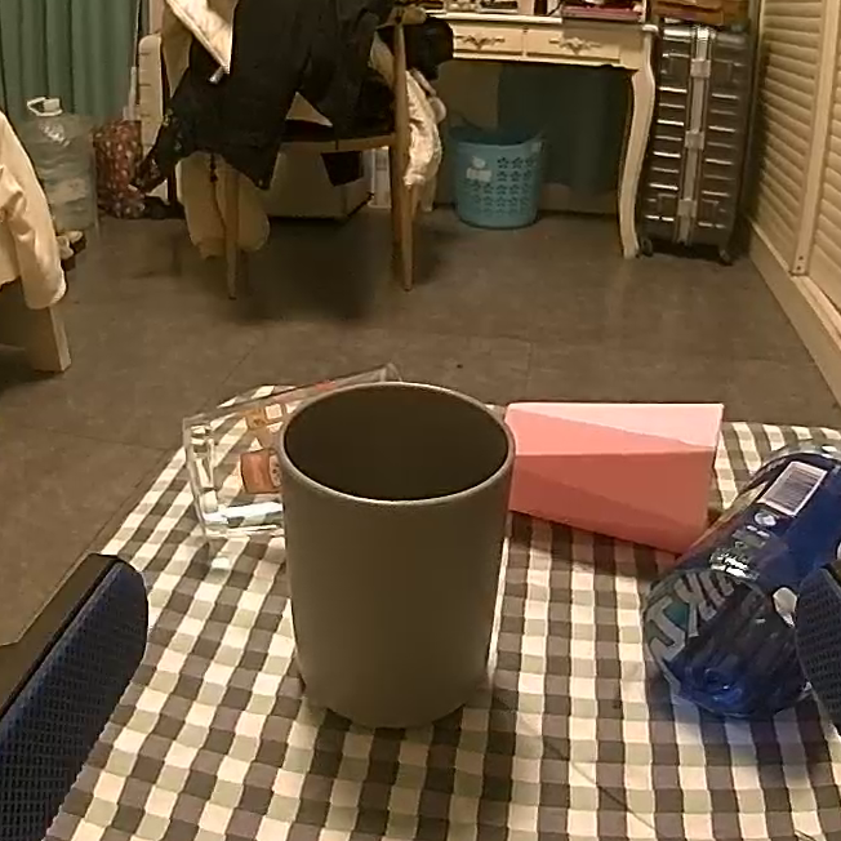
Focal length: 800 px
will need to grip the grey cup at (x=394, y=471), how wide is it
Approx. 6.4 centimeters.

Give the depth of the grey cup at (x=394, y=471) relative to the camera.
Approx. 26.7 centimeters.

